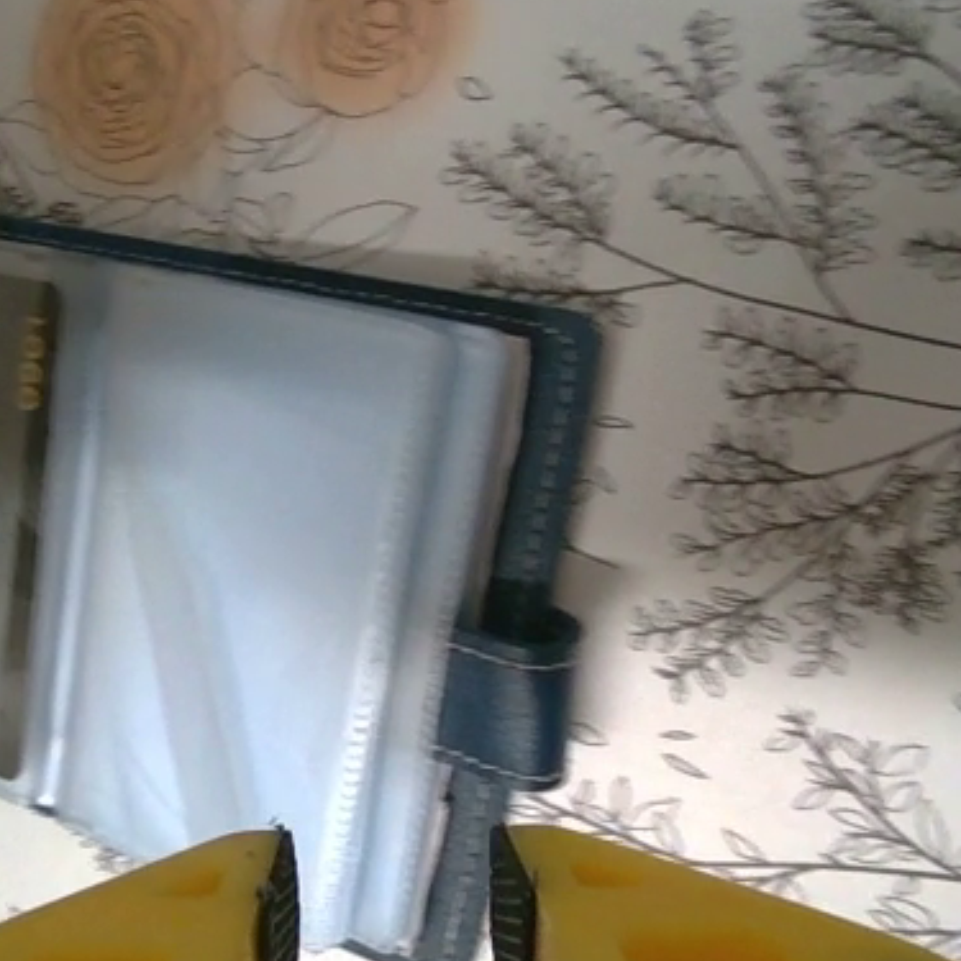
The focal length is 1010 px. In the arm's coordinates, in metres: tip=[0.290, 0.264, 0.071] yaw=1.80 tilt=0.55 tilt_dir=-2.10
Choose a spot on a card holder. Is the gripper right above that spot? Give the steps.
Card holder: at (231, 511)
Where the gripper would land: (522, 738)
Gap right in the image ≈ -0.045 m
Gap up in the image ≈ 0.029 m
Image right, in the arm's axes = (cos(yaw), sin(yaw)) = (cos(1.80), sin(1.80)) = (-0.227, 0.974)
Image up, in the arm's axes = (-sin(yaw), cos(yaw)) = (-0.974, -0.227)
Move = gap right · image right + gap up · image up = -0.045 · (-0.227, 0.974) + 0.029 · (-0.974, -0.227) = (-0.018, -0.050) m
Target = tip + move = (0.290, 0.264) + (-0.018, -0.050) = (0.272, 0.214) m
Distance to move = √((-0.018)² + (-0.050)²) = 0.053 m
Lined up (within 0.02 m)? 0.053 ≥ 0.02, so no
